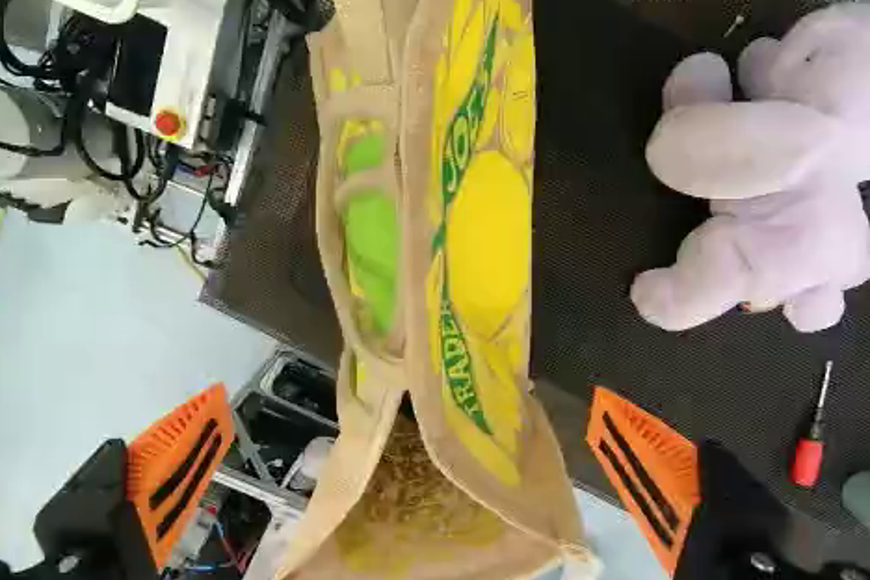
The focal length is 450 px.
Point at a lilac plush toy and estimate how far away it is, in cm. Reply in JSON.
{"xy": [846, 93], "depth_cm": 28.9}
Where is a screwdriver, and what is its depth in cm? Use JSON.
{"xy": [809, 450], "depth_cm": 55.4}
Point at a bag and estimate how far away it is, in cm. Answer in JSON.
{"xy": [441, 506], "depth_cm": 35.9}
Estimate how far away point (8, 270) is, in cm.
122.6
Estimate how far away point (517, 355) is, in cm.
51.0
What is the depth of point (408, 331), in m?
0.242
